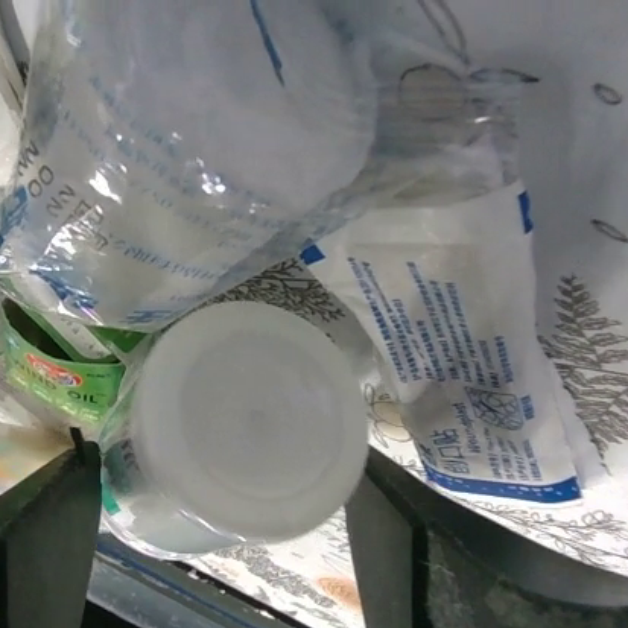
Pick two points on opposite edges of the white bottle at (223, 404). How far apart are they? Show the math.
True size ≈ 3.5 cm
Edge pixels: (206, 309), (247, 540)
Size in pixels = √((247 − 206)² + (540 − 309)²) = 235 px
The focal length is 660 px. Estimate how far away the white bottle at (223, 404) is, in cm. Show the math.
Depth = focal length × true size ÷ size in pixels = 660 × 3.5 ÷ 235 = 9.8 cm
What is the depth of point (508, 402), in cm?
10.9
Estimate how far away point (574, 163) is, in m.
0.079
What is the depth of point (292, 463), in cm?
10.0
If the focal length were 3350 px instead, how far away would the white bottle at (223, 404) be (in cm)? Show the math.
Depth = focal length × true size ÷ size in pixels = 3350 × 3.5 ÷ 235 = 49.9 cm
